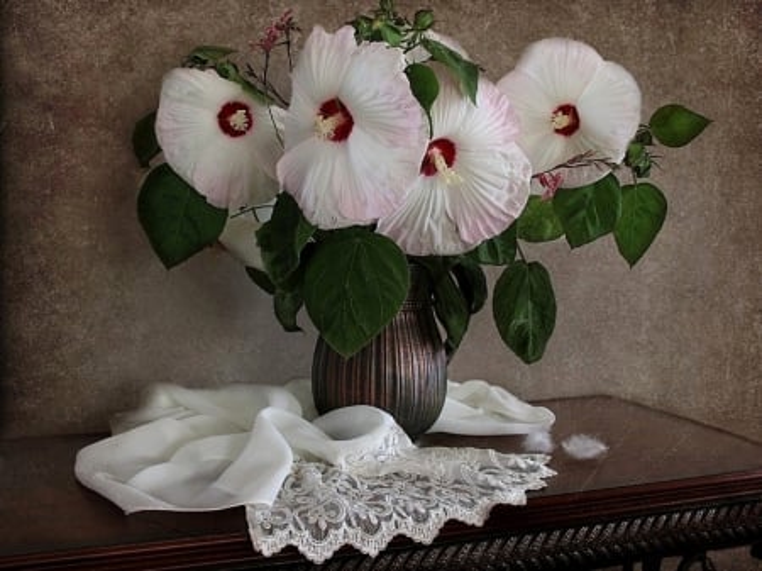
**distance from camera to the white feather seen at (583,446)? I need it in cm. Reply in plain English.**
In this image, the depth of the white feather seen at (583,446) is roughly 148.9 centimetres.

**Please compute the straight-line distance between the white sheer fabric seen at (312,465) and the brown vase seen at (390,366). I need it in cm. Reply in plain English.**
As the crow flies, the white sheer fabric seen at (312,465) to the brown vase seen at (390,366) is 13.3 centimetres.

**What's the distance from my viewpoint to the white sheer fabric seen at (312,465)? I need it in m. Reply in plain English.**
The white sheer fabric seen at (312,465) lies at roughly 1.318 metres from the camera.

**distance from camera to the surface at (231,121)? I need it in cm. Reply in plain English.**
The range from the camera to the surface at (231,121) is 134.9 centimetres.

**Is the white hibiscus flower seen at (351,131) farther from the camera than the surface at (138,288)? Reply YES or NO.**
NO.

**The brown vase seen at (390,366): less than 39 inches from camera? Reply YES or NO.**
NO.

